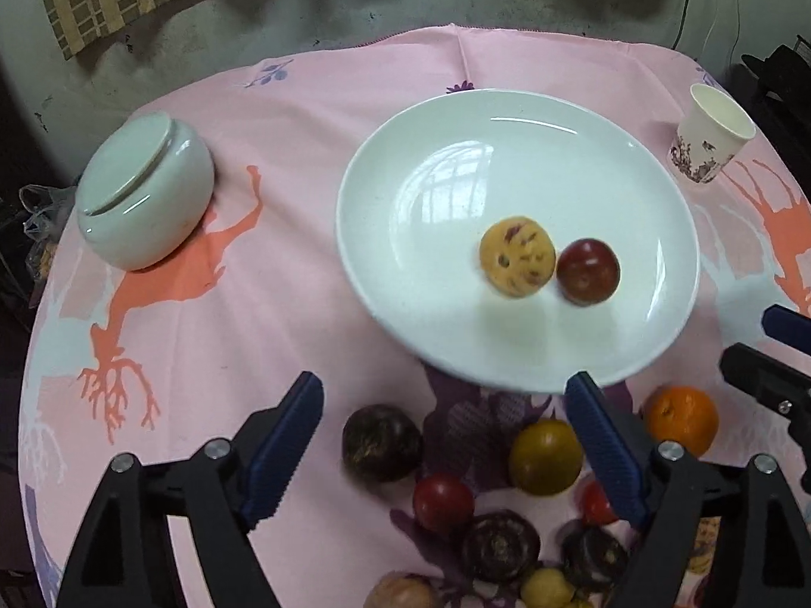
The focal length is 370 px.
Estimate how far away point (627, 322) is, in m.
0.216
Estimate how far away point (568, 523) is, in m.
0.164
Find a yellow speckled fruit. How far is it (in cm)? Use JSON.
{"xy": [518, 255], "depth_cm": 21.2}
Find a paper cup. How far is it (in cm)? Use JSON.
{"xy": [711, 140], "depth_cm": 23.2}
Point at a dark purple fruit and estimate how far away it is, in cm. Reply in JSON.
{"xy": [382, 441], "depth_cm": 17.0}
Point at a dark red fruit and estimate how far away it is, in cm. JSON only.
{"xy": [587, 272], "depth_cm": 19.6}
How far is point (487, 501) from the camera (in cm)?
17.3
